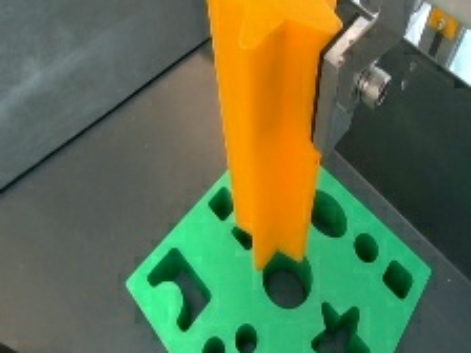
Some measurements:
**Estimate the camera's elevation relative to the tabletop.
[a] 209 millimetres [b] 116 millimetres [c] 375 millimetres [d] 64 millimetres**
c

